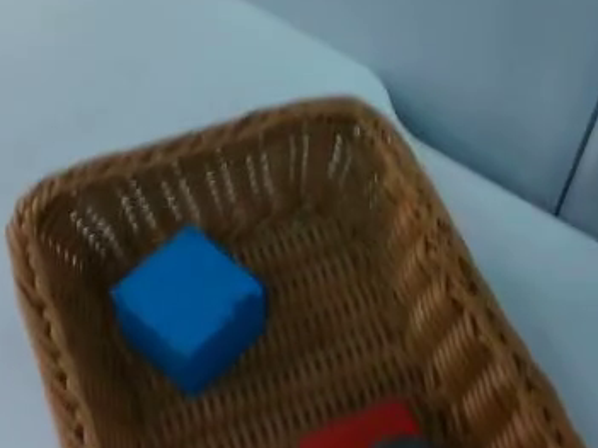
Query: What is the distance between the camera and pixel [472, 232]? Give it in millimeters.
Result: 562
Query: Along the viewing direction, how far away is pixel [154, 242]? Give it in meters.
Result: 0.533
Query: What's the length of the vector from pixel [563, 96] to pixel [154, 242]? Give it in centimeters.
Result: 22.5
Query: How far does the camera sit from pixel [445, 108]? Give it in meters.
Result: 0.605
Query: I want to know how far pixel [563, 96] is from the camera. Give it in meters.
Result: 0.537
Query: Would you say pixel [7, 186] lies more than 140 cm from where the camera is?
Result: no
